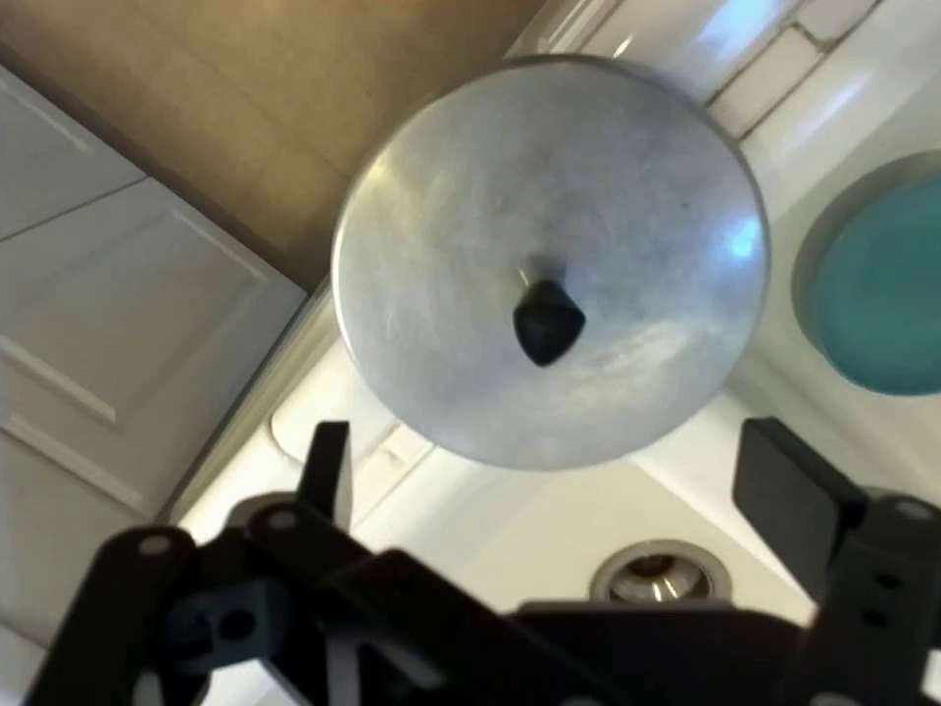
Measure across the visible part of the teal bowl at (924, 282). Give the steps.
Physical span ≈ 13.2 cm
Edge pixels: (922, 181), (922, 394)
Span in the image = 394 - 181 = 213 px
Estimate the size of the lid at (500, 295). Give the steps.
Physical span ≈ 14.0 cm
Edge pixels: (361, 373), (742, 161)
Span in the image = √((742 - 361)² + (373 - 161)²) = 436 px
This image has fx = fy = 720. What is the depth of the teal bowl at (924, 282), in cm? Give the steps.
Distance from the camera = focal length · physical span / span in the image = 720 · 13.2 / 213 = 44.6 cm
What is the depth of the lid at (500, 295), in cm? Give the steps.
Distance from the camera = focal length · physical span / span in the image = 720 · 14.0 / 436 = 23.1 cm
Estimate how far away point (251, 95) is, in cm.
114.6
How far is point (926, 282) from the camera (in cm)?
44.9
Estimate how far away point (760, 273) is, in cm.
23.3
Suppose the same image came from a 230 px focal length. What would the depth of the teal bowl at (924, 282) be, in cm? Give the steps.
Distance from the camera = focal length · physical span / span in the image = 230 · 13.2 / 213 = 14.3 cm
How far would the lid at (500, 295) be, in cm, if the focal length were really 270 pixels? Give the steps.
Distance from the camera = focal length · physical span / span in the image = 270 · 14.0 / 436 = 8.7 cm
